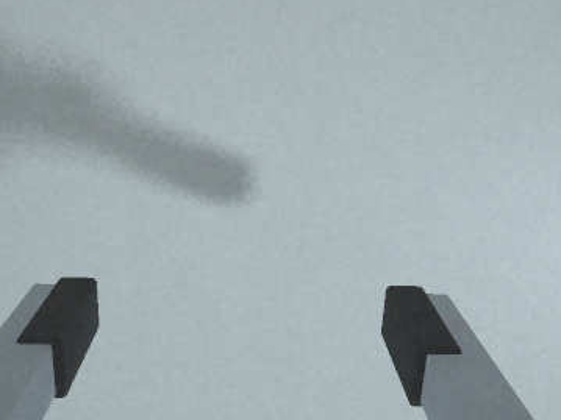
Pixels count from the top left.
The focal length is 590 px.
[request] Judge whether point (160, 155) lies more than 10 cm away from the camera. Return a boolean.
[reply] True
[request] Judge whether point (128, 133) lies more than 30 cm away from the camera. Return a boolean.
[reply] False
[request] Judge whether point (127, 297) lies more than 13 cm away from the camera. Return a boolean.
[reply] True
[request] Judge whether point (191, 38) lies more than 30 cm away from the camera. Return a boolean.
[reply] False
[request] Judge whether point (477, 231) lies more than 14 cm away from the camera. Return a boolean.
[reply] True
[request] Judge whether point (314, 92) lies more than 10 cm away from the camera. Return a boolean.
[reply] True
